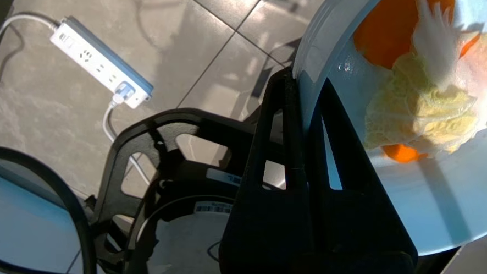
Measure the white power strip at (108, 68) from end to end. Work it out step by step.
True span ≈ 20.8 cm
Edges: (58, 26), (146, 99)
Span in the image = √((146 − 58)² + (99 − 26)²) = 114 px
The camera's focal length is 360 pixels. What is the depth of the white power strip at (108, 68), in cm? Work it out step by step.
Distance from the camera = focal length × true span ÷ span in the image = 360 × 20.8 ÷ 114 = 65.7 cm
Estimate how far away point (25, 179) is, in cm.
88.2
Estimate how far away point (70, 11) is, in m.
0.678
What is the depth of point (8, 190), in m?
0.820
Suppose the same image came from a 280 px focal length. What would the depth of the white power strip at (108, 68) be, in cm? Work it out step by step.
Distance from the camera = focal length × true span ÷ span in the image = 280 × 20.8 ÷ 114 = 51.1 cm
